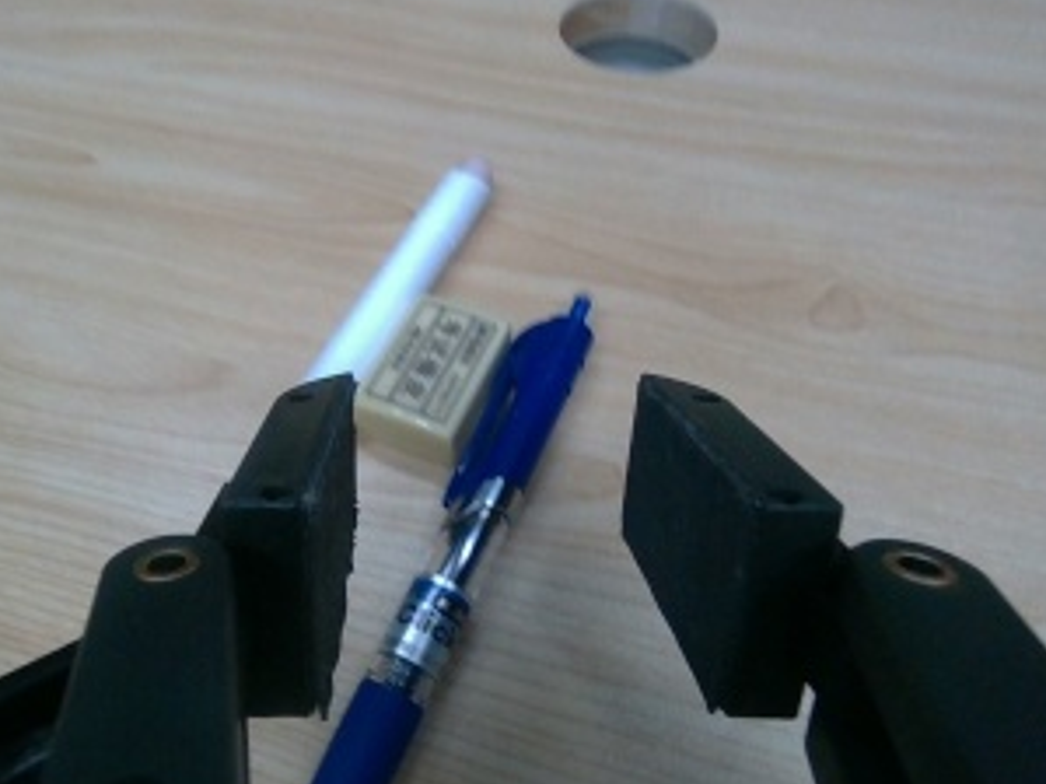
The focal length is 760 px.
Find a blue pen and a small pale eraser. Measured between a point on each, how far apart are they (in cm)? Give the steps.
Blue pen: pixel (529, 386), depth ≈ 15.6 cm
Small pale eraser: pixel (421, 397), depth ≈ 15.2 cm
Gap across the image ≈ 2.2 cm
Depth gap = 15.6 - 15.2 = 0.4 cm
Straight-line distance = √(gap across the image² + depth gap²) = √(2.2² + 0.4²) = 2.2 cm
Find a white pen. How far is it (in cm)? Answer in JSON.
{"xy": [453, 208], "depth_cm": 18.6}
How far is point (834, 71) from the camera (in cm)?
22.7
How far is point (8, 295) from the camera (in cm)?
19.2
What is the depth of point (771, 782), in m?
0.12
